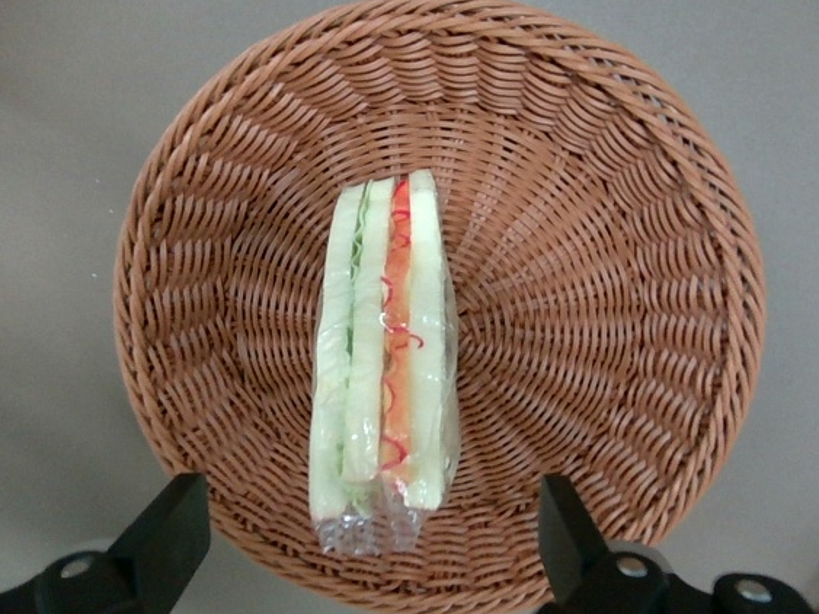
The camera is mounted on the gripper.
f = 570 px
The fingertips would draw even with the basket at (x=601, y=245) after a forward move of 0.12 metres.
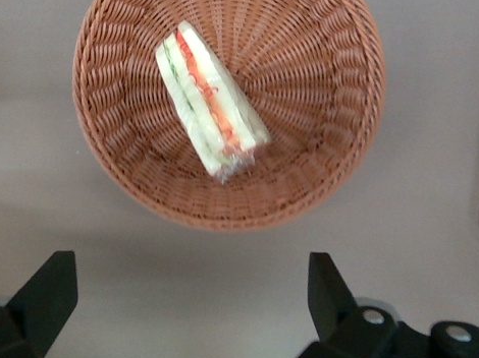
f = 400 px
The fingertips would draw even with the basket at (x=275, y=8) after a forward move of 0.25 metres.
